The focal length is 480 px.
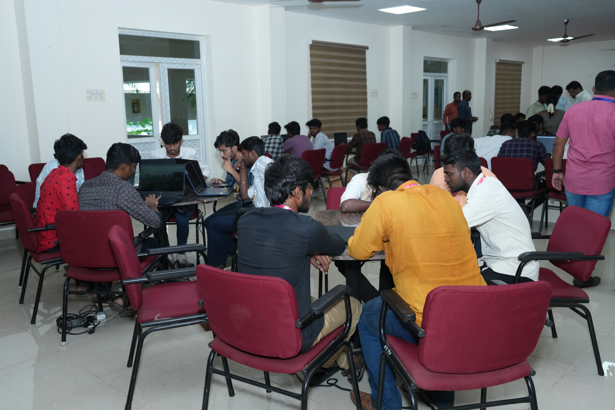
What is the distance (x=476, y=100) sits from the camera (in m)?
12.0

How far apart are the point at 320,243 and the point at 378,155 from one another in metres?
1.74

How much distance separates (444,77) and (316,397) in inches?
410

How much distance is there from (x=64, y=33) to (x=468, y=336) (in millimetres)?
5655

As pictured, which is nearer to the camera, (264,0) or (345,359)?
(345,359)

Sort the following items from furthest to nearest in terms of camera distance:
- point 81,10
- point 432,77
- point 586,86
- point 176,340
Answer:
point 586,86, point 432,77, point 81,10, point 176,340

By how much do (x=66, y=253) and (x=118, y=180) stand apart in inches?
21.5

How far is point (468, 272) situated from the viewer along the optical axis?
1.79 m

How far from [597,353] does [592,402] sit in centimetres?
33

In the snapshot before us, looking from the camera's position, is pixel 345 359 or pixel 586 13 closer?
pixel 345 359

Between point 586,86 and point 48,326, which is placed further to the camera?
point 586,86

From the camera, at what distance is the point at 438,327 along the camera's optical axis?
147cm

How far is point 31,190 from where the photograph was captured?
3.88 meters

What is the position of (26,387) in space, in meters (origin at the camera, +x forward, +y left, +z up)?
(2.42, 1.41, -0.92)

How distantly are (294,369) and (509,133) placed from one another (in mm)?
4533

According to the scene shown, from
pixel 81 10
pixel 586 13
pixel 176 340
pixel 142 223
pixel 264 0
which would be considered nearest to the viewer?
pixel 176 340

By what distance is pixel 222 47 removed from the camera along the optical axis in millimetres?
7020

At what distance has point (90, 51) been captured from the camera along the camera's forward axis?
570 cm

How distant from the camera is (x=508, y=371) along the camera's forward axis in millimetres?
1571

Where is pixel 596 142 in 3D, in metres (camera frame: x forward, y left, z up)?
(3.41, -2.05, 0.44)

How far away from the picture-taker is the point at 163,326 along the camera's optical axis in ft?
6.72

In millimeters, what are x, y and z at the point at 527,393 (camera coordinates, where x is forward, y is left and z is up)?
(2295, -1050, -898)

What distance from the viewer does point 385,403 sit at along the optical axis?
6.27 feet
